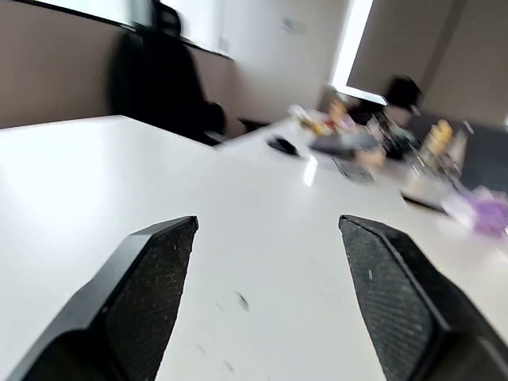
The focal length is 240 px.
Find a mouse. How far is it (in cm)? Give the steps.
Position in the image: (278, 142)
Endpoints: (270, 139), (298, 153)
Apparent size = √((298 - 270)² + (153 - 139)²) = 31 px
True size ≈ 9.5 cm
Depth = focal length × true size / apparent size = 240 × 9.5 / 31 = 73.5 cm
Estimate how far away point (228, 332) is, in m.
0.199
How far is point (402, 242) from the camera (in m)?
0.067
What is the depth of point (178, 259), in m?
0.084
